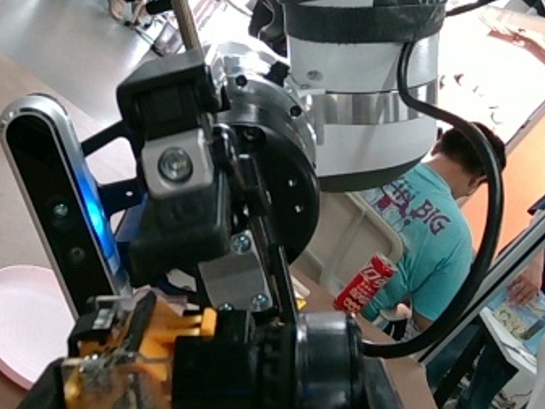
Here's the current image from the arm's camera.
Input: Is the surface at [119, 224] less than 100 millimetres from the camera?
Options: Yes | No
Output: No
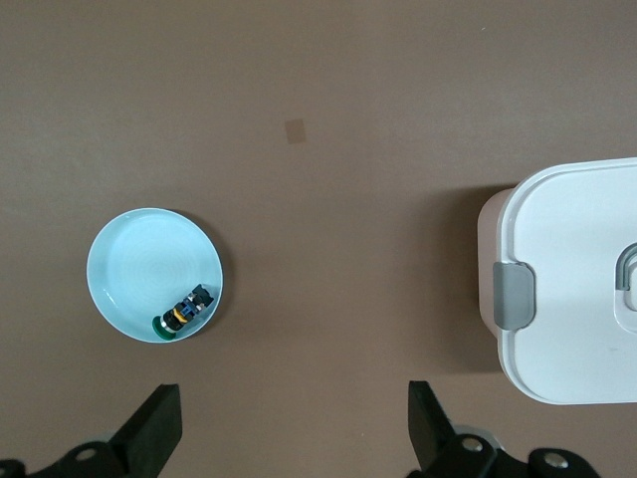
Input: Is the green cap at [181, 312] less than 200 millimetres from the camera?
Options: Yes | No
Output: No
